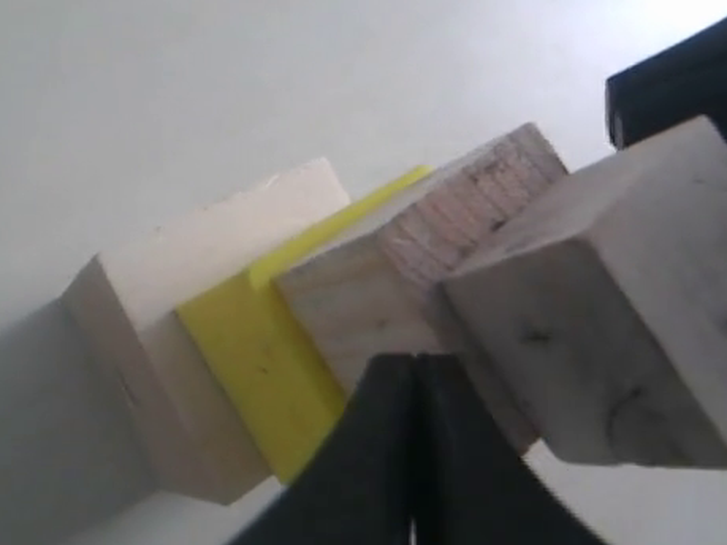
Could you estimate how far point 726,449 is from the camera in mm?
108

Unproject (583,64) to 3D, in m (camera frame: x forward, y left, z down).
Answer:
(0.437, -0.127, -0.120)

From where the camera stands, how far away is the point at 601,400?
12.2 cm

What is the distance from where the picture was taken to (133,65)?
0.319 meters

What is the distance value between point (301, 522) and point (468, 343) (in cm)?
6.7

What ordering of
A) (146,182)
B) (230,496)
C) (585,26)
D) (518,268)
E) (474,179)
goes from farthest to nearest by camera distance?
(585,26)
(146,182)
(230,496)
(474,179)
(518,268)

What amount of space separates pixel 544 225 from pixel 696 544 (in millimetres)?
348

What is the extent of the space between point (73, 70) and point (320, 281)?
200mm

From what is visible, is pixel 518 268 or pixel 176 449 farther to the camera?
pixel 176 449

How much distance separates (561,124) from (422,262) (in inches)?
12.22

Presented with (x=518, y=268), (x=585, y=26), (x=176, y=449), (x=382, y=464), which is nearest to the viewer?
(x=382, y=464)

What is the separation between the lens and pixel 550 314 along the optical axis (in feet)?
0.388

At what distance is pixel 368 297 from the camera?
0.147 meters

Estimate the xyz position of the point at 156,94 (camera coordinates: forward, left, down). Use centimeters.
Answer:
(32.1, 8.5, -7.3)

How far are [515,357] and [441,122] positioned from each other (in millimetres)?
267

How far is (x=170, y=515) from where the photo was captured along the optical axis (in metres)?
0.295

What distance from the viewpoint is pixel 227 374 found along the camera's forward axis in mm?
219

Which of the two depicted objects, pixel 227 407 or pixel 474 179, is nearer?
pixel 474 179

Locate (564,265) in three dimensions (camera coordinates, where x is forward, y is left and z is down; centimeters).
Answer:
(10.9, -2.9, -0.1)

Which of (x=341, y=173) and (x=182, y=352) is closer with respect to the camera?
(x=182, y=352)

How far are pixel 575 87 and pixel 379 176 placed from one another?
14.6cm

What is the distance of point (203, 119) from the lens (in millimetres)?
328

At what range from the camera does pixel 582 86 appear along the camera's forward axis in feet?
1.420
